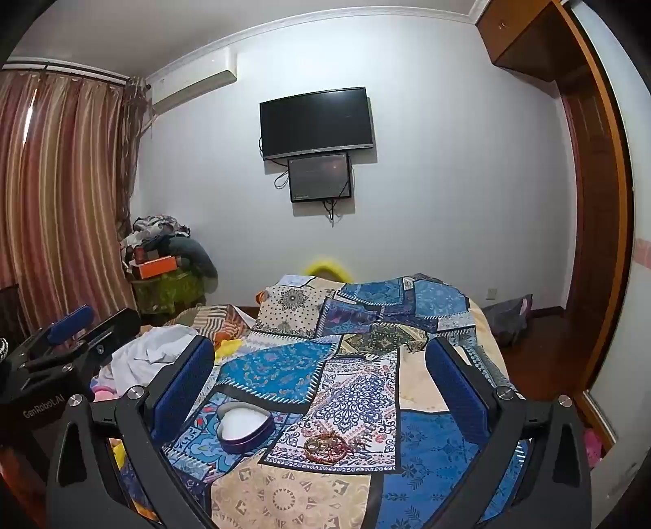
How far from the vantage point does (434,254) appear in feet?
5.131

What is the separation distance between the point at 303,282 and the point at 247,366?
0.532 meters

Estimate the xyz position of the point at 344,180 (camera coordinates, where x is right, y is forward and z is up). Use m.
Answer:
(0.170, 1.488, 0.548)

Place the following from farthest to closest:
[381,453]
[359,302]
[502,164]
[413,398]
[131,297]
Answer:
[131,297] > [502,164] > [359,302] > [413,398] > [381,453]

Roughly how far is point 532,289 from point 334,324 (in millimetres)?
1752

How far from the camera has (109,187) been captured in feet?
4.810

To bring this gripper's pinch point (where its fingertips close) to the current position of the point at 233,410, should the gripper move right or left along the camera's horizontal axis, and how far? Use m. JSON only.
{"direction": "left", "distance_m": 0.146}

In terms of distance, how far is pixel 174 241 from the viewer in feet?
5.223

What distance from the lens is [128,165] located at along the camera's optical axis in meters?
1.652

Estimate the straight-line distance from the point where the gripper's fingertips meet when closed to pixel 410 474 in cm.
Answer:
23.0

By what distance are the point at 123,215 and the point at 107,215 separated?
0.897 ft

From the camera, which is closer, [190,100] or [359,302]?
[359,302]

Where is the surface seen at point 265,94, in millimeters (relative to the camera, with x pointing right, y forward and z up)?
(-378, 1486, 1274)

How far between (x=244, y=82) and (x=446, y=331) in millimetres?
2044

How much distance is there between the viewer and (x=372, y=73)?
4.298 feet

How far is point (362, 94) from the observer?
1.317 metres

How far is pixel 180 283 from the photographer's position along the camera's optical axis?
1.641 m

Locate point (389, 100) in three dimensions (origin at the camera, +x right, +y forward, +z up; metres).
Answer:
(0.477, 1.349, 1.120)

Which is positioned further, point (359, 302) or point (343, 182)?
point (343, 182)

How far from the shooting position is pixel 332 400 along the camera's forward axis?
1.219 feet

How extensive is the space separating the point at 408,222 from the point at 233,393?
145.4cm

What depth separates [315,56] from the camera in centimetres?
133.6

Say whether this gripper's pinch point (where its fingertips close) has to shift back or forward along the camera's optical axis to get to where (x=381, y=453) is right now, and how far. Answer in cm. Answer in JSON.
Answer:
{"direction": "forward", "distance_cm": 12.3}

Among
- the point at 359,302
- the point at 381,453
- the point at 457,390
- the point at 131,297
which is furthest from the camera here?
the point at 131,297

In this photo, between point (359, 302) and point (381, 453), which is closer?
point (381, 453)

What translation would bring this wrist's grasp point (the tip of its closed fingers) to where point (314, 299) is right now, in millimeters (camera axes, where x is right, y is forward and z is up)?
(-11, 762, -70)

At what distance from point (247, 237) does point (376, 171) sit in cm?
102.3
